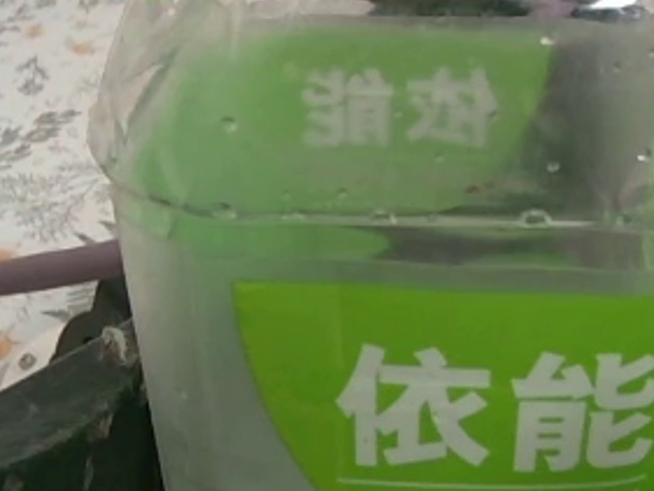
- pixel (x=536, y=77) range from camera: 7 cm.
- depth at pixel (x=229, y=385): 8 cm.
- pixel (x=205, y=475) distance to camera: 9 cm.
